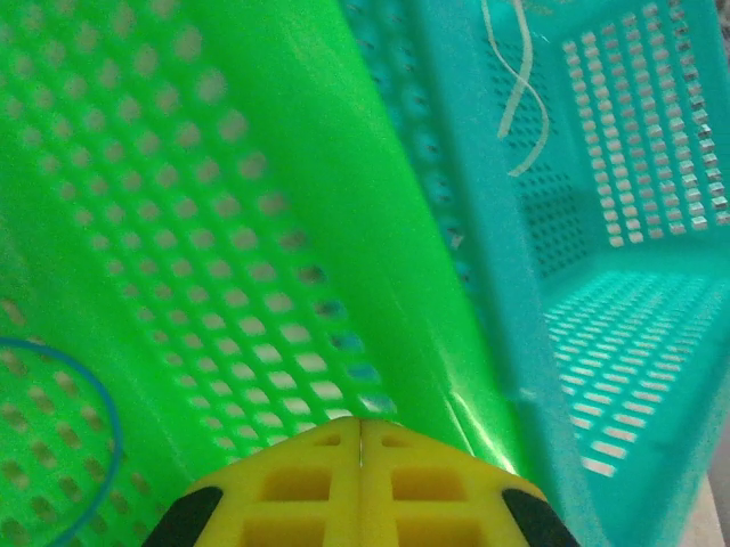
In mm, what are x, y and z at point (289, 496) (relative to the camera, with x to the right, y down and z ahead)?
(-11, 36, 73)

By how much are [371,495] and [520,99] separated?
31.6cm

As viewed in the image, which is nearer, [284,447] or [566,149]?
[284,447]

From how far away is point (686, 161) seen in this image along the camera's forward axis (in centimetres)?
32.5

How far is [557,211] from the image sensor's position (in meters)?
0.33

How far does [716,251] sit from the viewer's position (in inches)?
12.56

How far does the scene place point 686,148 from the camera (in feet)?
1.06

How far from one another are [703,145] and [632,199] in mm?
56

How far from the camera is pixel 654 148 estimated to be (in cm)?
33.5

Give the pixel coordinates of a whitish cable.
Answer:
(527, 86)

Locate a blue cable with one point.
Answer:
(106, 399)

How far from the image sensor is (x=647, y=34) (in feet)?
1.06

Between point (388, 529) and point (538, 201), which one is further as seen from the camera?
point (538, 201)

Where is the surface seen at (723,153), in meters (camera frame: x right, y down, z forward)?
(0.258, -0.087, 0.313)

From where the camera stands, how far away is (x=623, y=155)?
0.35 meters

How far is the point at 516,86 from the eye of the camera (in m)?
0.31

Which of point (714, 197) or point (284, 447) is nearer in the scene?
point (284, 447)

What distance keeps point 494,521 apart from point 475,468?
0.01 meters

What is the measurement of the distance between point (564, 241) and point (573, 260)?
0.02 meters
